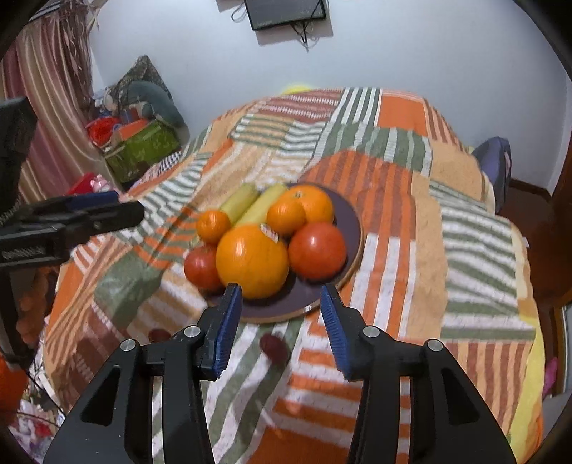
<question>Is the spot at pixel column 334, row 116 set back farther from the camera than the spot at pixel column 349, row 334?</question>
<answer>yes</answer>
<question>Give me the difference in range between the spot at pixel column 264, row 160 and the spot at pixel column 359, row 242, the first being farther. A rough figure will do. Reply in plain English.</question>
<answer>I'd say 21 centimetres.</answer>
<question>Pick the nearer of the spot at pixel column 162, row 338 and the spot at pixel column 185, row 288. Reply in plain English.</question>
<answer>The spot at pixel column 162, row 338 is closer.</answer>
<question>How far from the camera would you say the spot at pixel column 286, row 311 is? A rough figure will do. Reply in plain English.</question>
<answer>About 18 centimetres.</answer>
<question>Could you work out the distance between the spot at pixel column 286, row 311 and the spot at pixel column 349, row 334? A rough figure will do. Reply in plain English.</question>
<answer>I'd say 11 centimetres.</answer>
